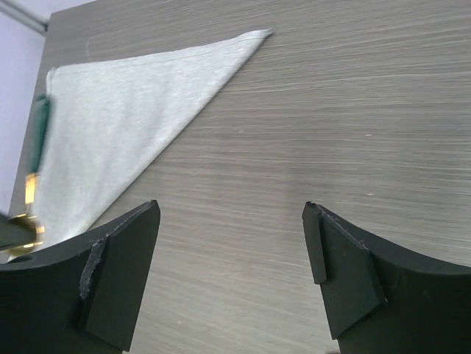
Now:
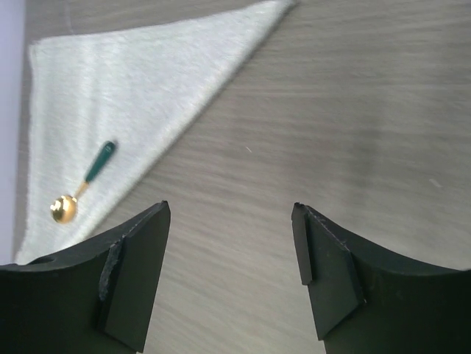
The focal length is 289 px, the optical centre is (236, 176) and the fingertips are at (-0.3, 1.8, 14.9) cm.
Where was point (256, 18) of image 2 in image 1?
[245, 42]
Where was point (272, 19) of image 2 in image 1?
[257, 41]
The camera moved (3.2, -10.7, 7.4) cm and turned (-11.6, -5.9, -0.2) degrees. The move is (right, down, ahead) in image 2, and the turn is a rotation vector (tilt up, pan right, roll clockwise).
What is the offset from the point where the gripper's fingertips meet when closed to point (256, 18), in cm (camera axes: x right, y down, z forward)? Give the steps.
Match in image 1: (245, 42)
Lens distortion: small
With the camera's turn undone = (245, 42) rotated by (11.6, 5.9, 0.2) degrees = (279, -39)
Disparity in y = -39 - 18 = -57 px
Pixels from centre = -39 - 176 = -215 px
Depth = (focal length * move down - pixels from centre * move ahead) / disparity = (289 * (-10.7) - (-215) * 7.4) / (-57) = (-3092.3 - (-1591)) / (-57) = -1501.3 / (-57) = 26.3 cm
Right of the camera = (x - centre x) * depth / focal length = (256 - 236) * 26.3 / 289 = 1.8 cm
Down from the camera = (y - centre y) * depth / focal length = (18 - 176) * 26.3 / 289 = -14.4 cm
From the fingertips = (right, down, depth) - fingertips = (1.8, -14.4, 26.3) - (-0.3, 1.8, 14.9) = (2.1, -16.2, 11.4) cm
Between the fingers? no
